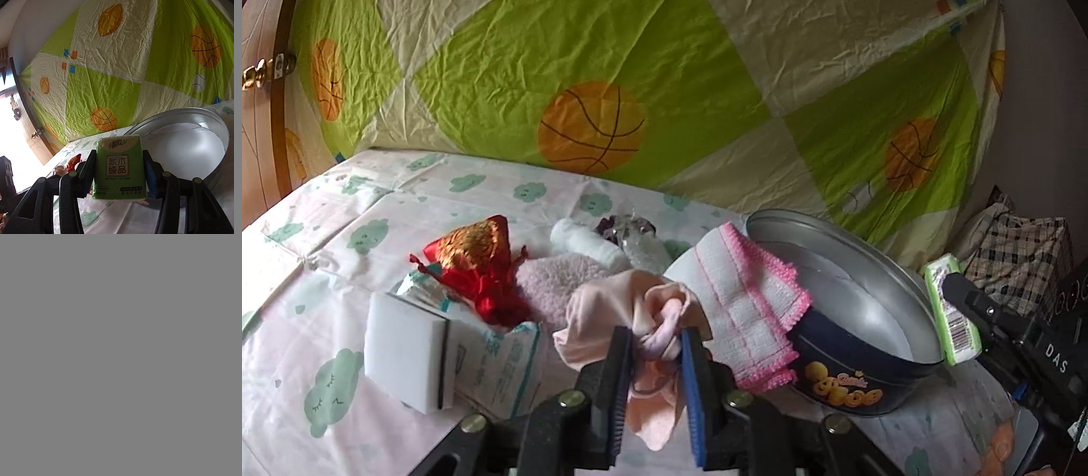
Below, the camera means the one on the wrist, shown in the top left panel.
The picture puts pixel x=152, y=126 at a depth of 34.5 cm.
Seen from the camera, pixel x=195, y=103 lies at a depth of 34.7 cm.
Checking the green tissue pack at x=119, y=171 against pixel x=194, y=136, the one with less depth is the green tissue pack at x=119, y=171.
Pixel x=170, y=84 is farther from the camera than pixel x=176, y=115 by 6.4 cm.
Relative to the camera, pixel x=113, y=93 sits at a depth of 45.5 cm.
